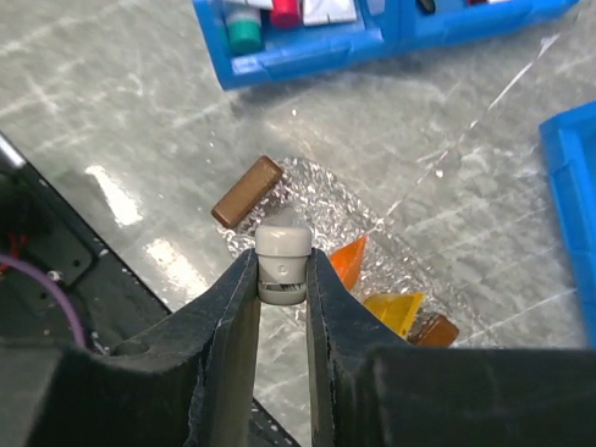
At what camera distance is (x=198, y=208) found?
0.43 m

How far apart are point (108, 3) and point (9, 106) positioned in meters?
0.14

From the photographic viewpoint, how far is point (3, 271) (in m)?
0.43

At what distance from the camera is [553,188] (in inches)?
15.80

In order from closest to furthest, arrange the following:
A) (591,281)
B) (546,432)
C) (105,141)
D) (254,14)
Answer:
(546,432) < (591,281) < (254,14) < (105,141)

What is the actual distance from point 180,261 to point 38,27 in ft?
0.88

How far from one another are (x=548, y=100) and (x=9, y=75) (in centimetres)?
50.8

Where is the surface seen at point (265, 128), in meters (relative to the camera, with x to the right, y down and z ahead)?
(-0.030, -0.087, 0.438)

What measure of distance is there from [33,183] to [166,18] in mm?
199

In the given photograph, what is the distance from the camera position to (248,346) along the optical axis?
0.353 ft

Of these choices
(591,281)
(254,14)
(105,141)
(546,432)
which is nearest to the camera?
(546,432)

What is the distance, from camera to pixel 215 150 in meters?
0.44

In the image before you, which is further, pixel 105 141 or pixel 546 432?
pixel 105 141

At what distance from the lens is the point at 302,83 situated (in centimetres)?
44.0

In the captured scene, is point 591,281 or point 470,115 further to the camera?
point 470,115

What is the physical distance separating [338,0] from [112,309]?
34.6 centimetres

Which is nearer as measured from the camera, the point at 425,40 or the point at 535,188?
the point at 425,40

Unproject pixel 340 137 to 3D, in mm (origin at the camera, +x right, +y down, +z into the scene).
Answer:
(38, -79, 435)

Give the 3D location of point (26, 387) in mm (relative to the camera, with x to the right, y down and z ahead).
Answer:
(-18, 11, 33)

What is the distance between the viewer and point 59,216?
43.5cm

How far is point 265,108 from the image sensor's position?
439mm

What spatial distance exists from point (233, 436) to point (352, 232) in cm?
34.6

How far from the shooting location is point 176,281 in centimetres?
43.0
